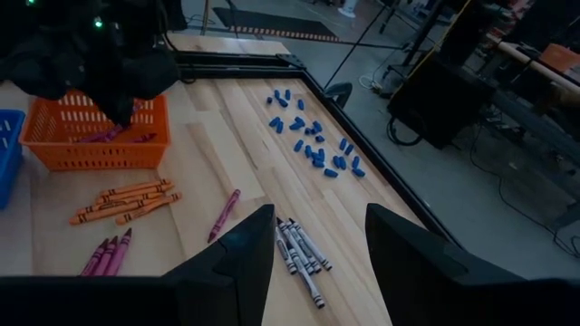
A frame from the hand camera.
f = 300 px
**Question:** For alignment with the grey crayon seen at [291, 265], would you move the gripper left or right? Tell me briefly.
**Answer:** Easy: left.

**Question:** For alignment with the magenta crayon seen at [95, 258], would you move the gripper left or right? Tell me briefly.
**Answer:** Easy: left.

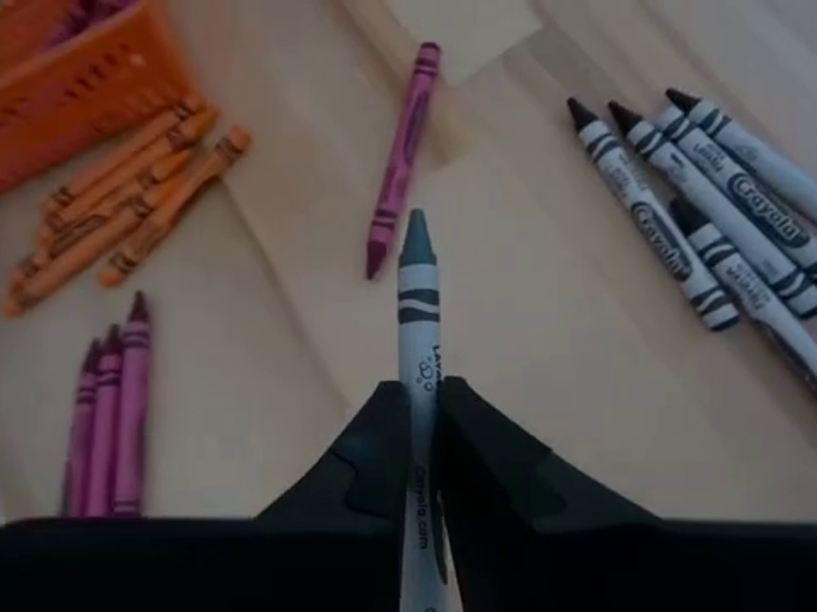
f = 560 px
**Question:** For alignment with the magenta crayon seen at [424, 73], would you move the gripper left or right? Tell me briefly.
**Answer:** Easy: right.

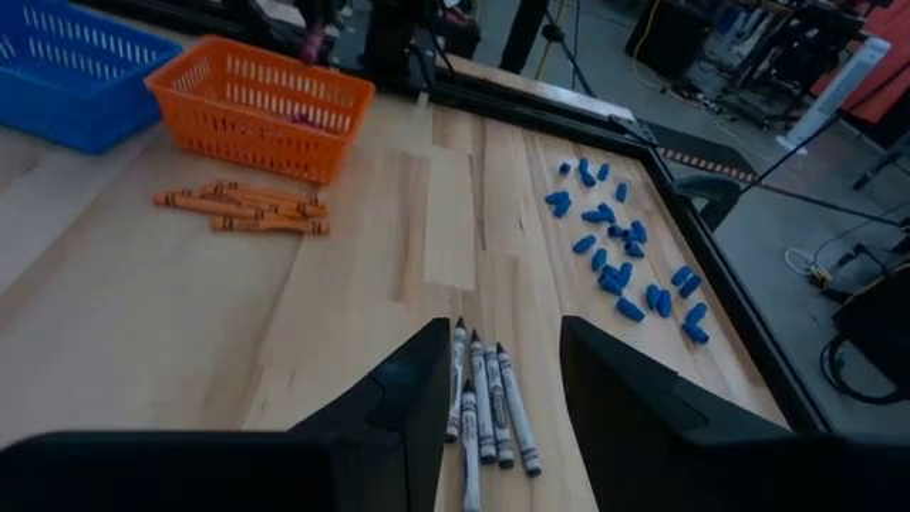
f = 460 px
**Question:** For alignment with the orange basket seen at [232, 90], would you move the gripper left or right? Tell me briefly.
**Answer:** Easy: left.

